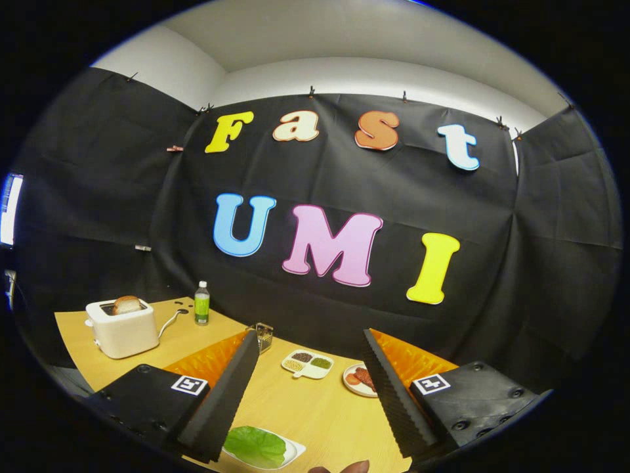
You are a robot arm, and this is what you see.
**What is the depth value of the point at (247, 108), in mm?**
1004 millimetres.

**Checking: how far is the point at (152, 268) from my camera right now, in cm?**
It's 99.2 centimetres away.

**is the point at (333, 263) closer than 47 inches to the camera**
yes

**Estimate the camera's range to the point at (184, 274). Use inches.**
39.0 inches.

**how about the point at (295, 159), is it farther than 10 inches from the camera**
yes

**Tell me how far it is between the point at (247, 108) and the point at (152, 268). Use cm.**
Looks like 121.5 centimetres.

